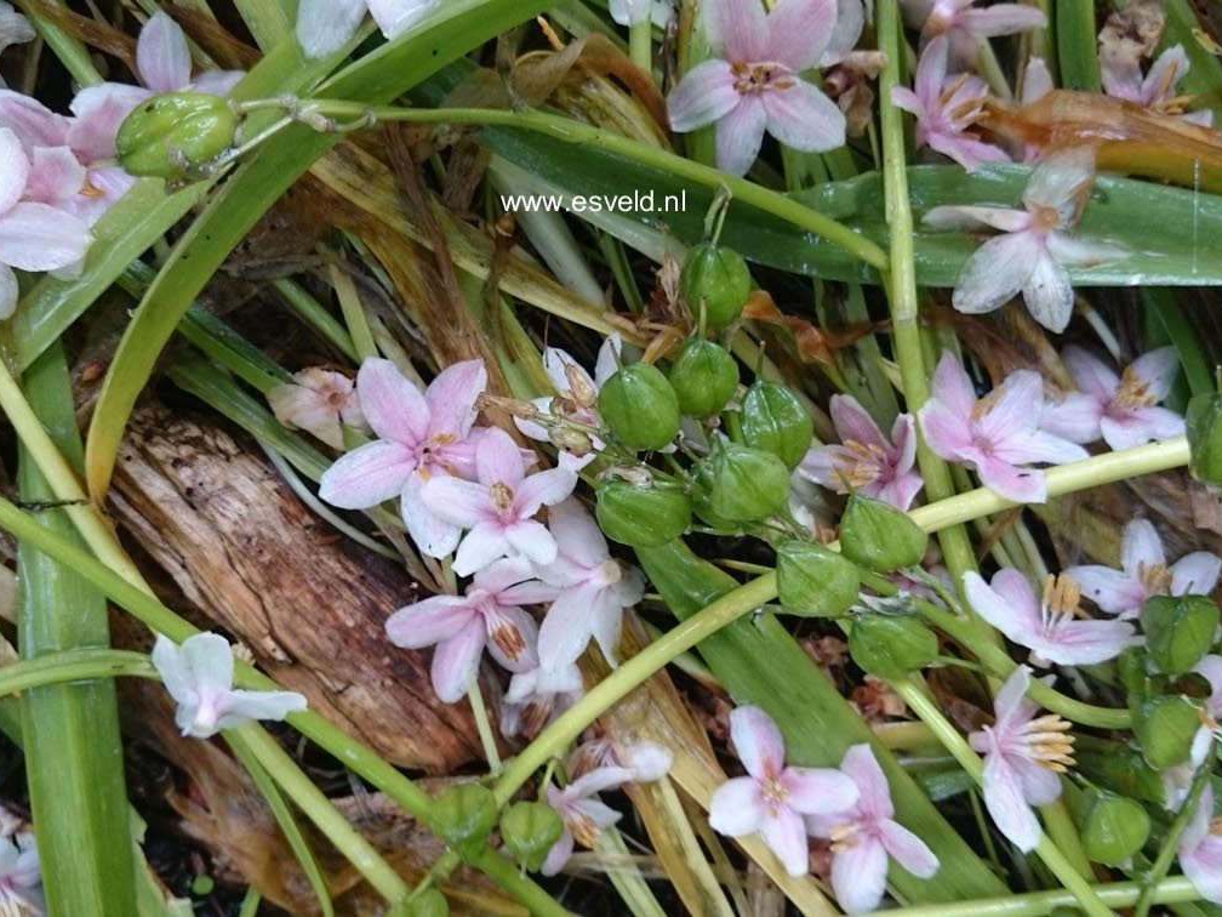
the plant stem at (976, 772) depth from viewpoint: 17.3 centimeters
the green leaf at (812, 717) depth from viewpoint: 18.1 centimeters
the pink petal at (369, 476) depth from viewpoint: 17.4 centimeters
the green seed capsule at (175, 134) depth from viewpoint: 14.5 centimeters
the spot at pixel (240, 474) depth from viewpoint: 18.8 centimeters
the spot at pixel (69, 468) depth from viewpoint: 17.6 centimeters
